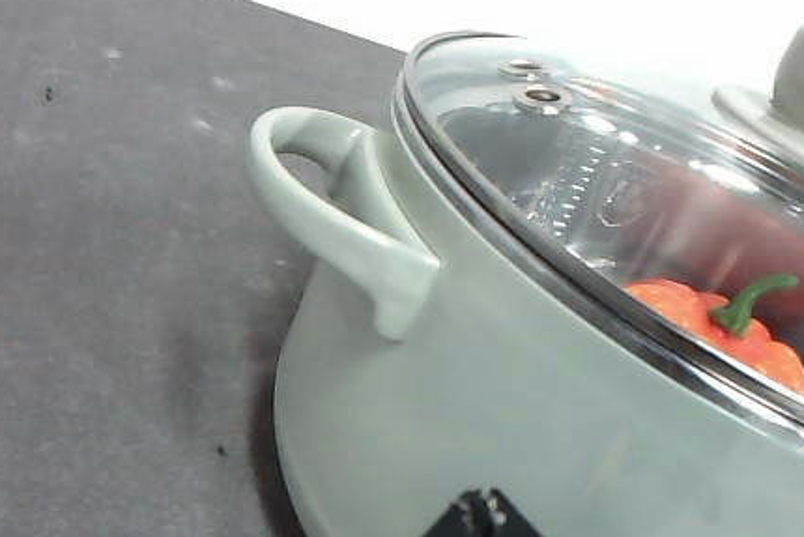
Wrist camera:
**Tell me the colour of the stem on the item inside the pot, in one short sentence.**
The stem is green.

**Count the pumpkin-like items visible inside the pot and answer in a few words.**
Just one.

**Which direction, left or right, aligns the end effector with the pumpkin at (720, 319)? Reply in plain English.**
Right, as far as I can tell.

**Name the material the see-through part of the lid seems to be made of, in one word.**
Glass

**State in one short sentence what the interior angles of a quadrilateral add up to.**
The interior angles of a quadrilateral add up to 360 degrees.

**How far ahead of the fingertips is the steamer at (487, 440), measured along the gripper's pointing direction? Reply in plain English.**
Approximately 6.0 cm.

